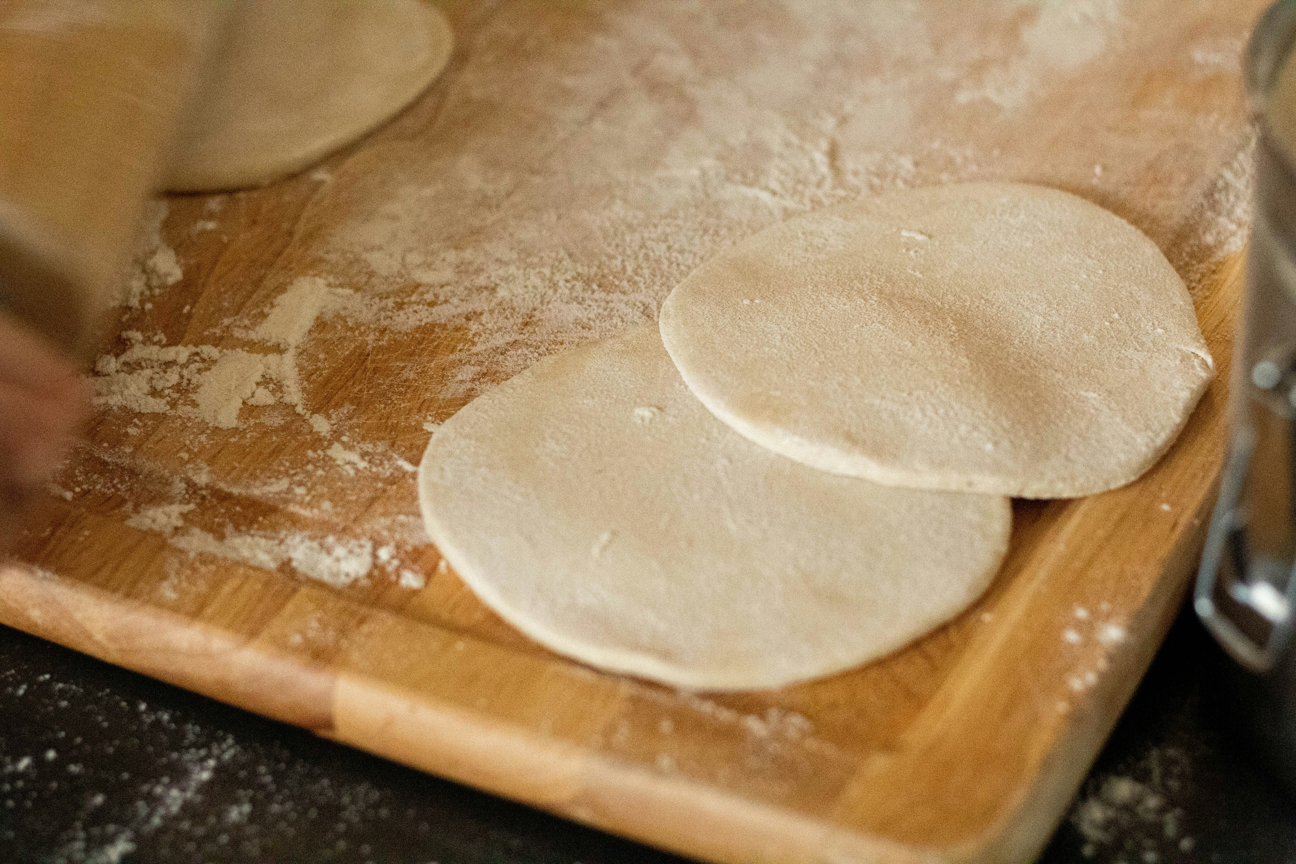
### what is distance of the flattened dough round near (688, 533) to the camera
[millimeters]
398 mm.

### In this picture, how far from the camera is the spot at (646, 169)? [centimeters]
54.9 cm.

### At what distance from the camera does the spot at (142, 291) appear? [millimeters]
505 mm.

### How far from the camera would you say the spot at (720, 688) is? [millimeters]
377 mm.

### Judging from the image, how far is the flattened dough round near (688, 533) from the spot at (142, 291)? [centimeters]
20.8 cm.

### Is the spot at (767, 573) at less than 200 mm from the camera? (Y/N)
N.

